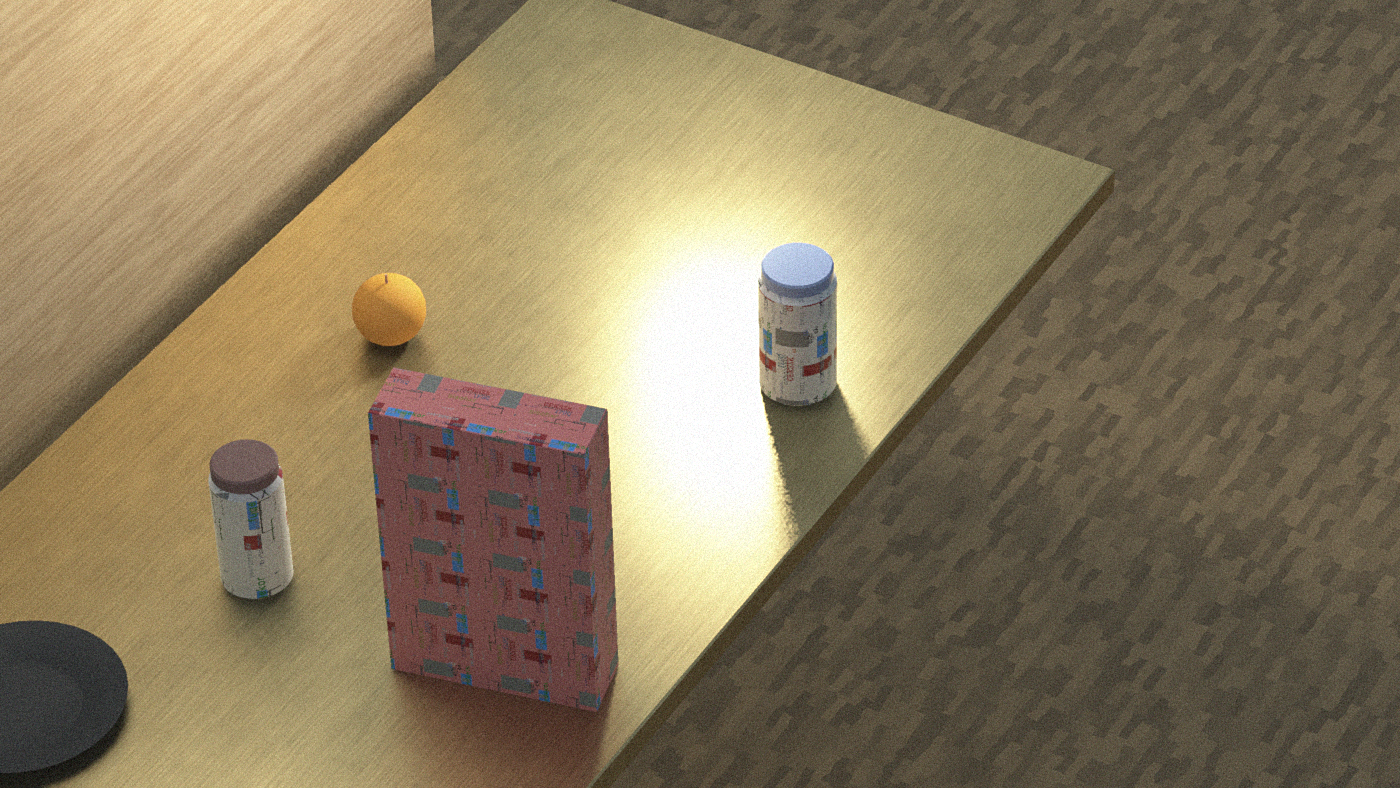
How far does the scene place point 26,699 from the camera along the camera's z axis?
3.633m

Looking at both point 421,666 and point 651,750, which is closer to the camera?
point 421,666

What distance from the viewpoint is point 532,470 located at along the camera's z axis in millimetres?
3451

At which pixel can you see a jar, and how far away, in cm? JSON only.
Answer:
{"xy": [250, 519], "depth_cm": 366.1}

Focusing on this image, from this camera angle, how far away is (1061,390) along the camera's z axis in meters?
5.285

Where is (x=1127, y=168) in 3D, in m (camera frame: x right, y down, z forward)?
(0.574, -0.303, 5.631)

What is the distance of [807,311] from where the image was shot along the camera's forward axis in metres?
3.836

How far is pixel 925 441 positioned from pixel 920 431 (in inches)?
0.78

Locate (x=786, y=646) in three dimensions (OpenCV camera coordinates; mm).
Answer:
(102, 297, 4942)

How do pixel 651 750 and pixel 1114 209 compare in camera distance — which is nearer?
pixel 651 750

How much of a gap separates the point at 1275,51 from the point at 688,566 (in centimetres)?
231.5

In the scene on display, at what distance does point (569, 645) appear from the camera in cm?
357.0

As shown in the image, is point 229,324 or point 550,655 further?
point 229,324

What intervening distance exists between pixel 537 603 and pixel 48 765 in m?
0.436

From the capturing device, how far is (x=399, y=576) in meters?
3.581

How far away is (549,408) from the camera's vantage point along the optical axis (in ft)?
11.371

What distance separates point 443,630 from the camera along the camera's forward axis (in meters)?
3.607

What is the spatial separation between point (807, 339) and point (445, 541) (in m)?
0.482
